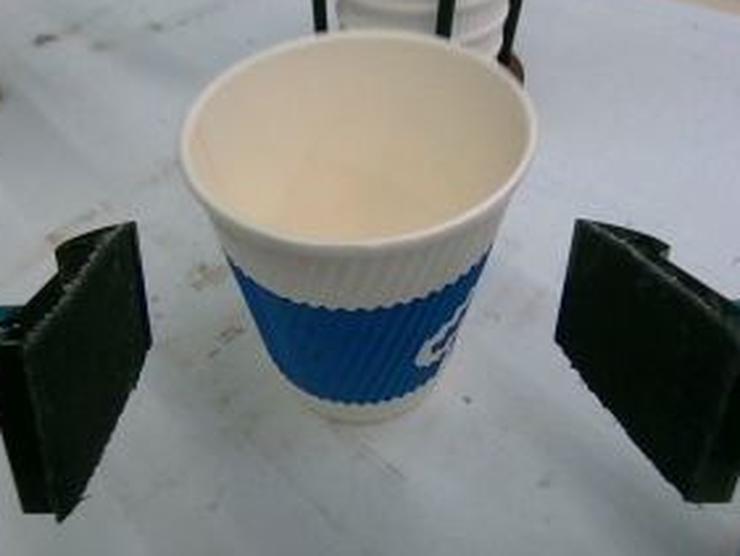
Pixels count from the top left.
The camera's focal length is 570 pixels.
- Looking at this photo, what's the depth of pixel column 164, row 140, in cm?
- 28 cm.
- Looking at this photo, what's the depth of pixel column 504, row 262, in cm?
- 22 cm.
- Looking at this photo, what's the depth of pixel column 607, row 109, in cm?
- 29 cm.
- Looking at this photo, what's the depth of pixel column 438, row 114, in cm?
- 16 cm.
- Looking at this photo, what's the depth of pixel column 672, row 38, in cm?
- 33 cm.
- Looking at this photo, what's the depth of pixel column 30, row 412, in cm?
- 6 cm.
